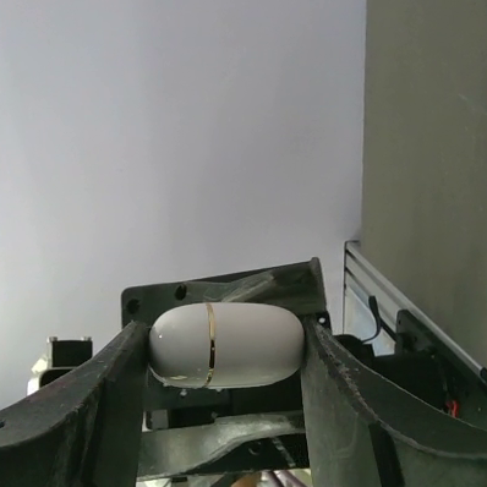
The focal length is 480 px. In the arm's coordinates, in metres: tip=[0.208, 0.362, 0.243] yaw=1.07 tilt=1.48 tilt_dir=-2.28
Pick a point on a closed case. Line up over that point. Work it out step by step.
Closed case: at (223, 345)
Going straight down, the gripper lands: right of the image
Gap right in the image ~ 0.017 m, ignoring height (the point only appears left of the landing spot because of the viewpoint)
Gap up in the image ~ 0.011 m
Image right, in the arm's axes = (cos(yaw), sin(yaw)) = (cos(1.07), sin(1.07)) = (0.480, 0.877)
Image up, in the arm's axes = (-sin(yaw), cos(yaw)) = (-0.877, 0.480)
Move = gap right * image right + gap up * image up = 0.017 * (0.480, 0.877) + 0.011 * (-0.877, 0.480) = (-0.001, 0.020) m
Target = tip + move = (0.208, 0.362) + (-0.001, 0.020) = (0.207, 0.382) m
Distance to move = sqrt((-0.001)**2 + 0.020**2) = 0.02002 m
Lined up to begin with (within 0.02 m)? 0.02002 >= 0.02, so no
